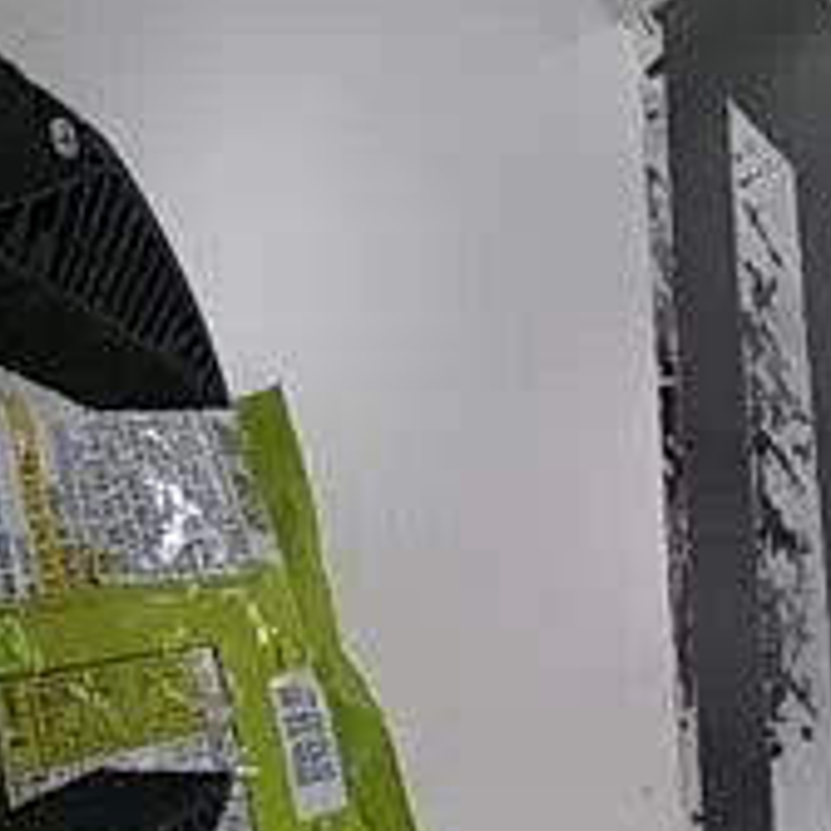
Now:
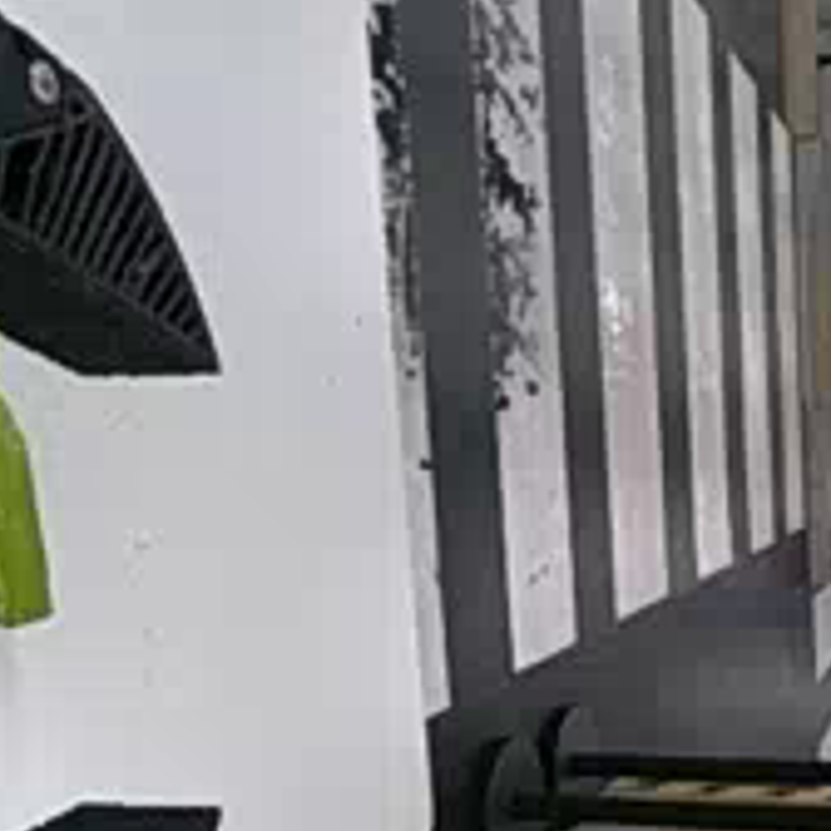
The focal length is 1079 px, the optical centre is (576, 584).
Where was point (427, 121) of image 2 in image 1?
[704, 481]
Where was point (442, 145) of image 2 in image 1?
[719, 507]
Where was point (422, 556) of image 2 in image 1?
out of view
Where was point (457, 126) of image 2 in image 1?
[733, 484]
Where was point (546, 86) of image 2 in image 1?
[817, 439]
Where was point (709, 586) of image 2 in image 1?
out of view
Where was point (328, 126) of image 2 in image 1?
[622, 592]
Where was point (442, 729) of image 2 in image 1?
out of view
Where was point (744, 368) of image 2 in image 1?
out of view
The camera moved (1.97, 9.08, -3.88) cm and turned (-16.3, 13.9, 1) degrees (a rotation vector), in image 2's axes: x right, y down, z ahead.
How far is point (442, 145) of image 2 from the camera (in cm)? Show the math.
Same point in image 1: (719, 507)
Lens distortion: small
Without the rotation = (719, 507) rotated by (16.3, -13.9, -1) degrees = (451, 182)
Disparity in y = 182 − 145 = 37 px
Pixels from centre = 182 − 584 = -402 px
Depth = (focal length × move down − pixels from centre × move ahead) / disparity = (1079 × 9.08 − (-402) × (-3.88)) / 37 = (9797.32 − 1559.76) / 37 = 8237.56 / 37 = 222.6 cm
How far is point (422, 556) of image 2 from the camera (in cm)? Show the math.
Same point in image 1: out of view, so can't triangulate
Depth by eye ≈ 217.4 cm
